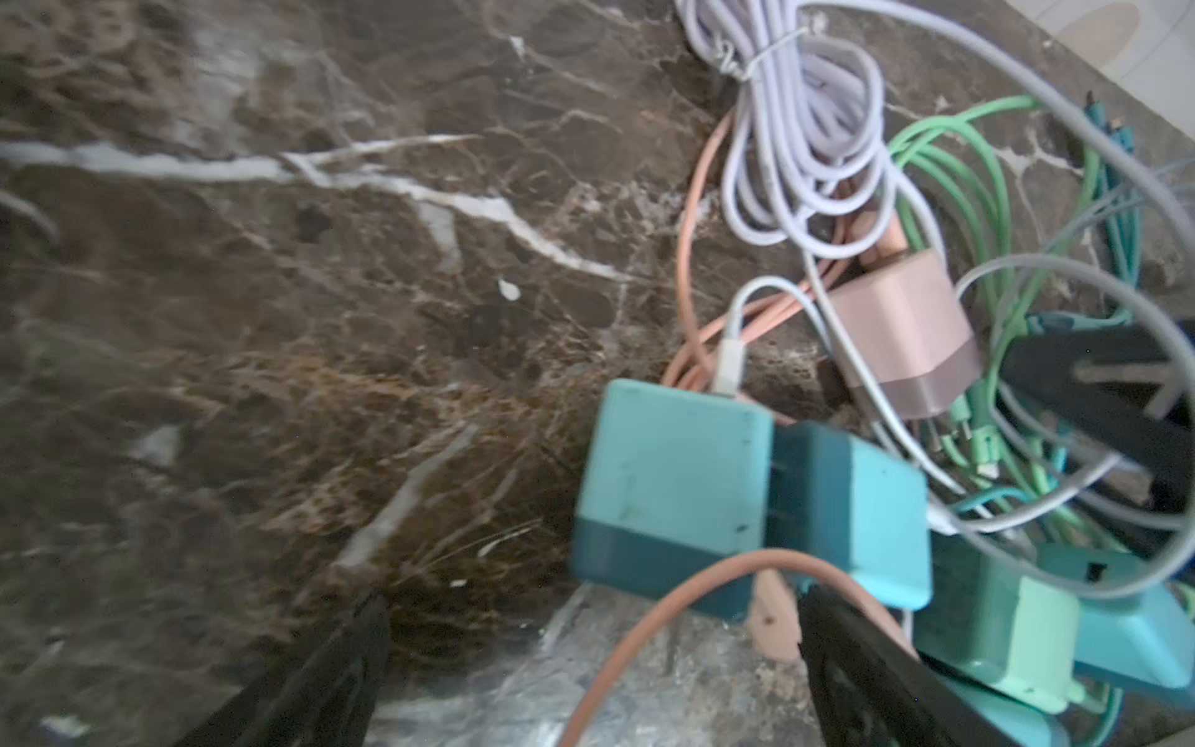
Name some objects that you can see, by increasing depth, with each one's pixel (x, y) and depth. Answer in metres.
- teal charger: [674, 486]; 0.094 m
- white cable: [734, 326]; 0.126 m
- green charger: [1011, 634]; 0.127 m
- orange cable: [691, 369]; 0.133 m
- white cable: [806, 141]; 0.142 m
- green cable: [912, 146]; 0.175 m

